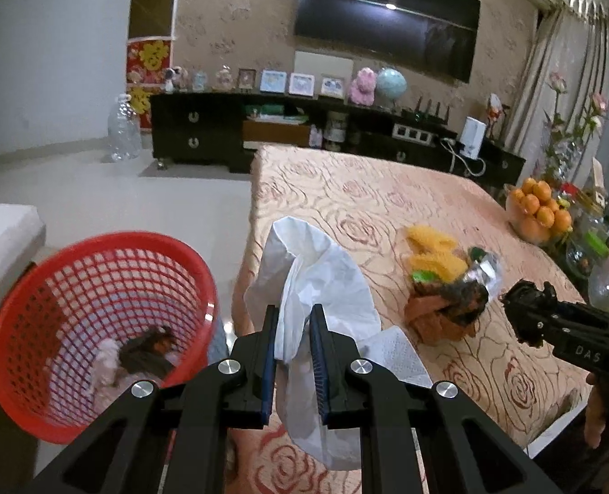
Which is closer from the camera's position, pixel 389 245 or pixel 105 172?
pixel 389 245

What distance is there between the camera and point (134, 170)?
1.362 meters

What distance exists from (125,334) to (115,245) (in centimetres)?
11.5

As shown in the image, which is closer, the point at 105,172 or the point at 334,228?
the point at 334,228

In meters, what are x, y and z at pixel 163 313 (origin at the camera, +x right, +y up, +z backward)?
(-0.152, -0.072, -0.270)

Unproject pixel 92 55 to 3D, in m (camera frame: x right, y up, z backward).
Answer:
(-1.462, 1.351, -1.166)

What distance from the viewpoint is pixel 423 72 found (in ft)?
4.956

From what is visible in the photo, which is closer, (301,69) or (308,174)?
(308,174)

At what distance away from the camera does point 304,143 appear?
143.0 centimetres

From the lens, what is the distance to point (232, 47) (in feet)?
4.483

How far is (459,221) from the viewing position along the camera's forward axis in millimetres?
510

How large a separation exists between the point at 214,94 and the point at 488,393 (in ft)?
4.788

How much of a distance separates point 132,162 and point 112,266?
1580 millimetres

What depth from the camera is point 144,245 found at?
0.235 m

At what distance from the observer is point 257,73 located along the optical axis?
4.010 feet

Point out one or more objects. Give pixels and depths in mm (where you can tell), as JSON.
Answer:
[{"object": "crumpled white tissue", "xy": [314, 280], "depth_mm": 127}, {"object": "red mesh basket", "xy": [64, 307]}, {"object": "dark cabinet", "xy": [200, 131], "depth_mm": 1276}]

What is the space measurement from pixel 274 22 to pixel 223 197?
1163 millimetres

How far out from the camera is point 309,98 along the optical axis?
4.115 feet
